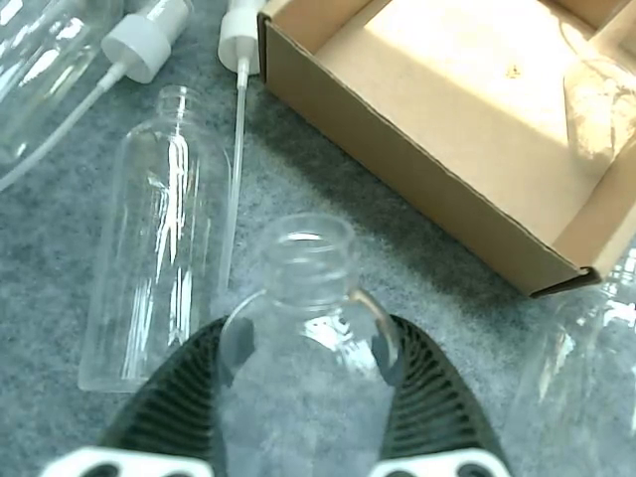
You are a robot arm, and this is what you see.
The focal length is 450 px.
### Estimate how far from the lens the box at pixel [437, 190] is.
Somewhere near 16.8 cm.

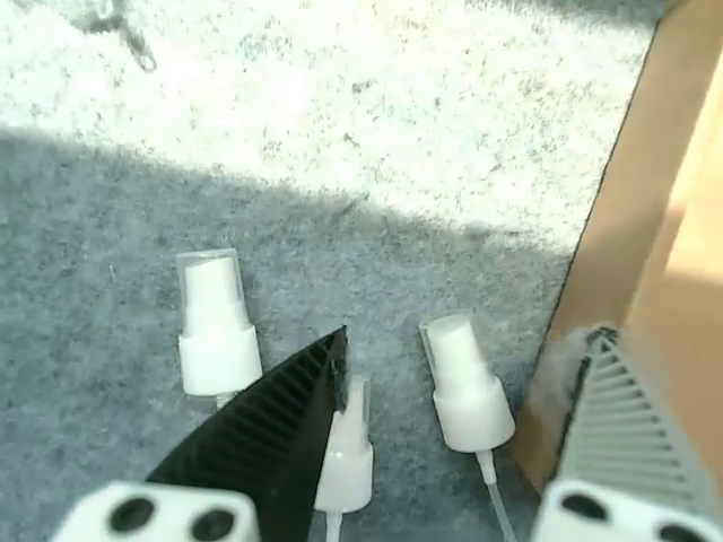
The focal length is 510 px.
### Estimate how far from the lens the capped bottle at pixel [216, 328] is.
Somewhere near 14.4 cm.

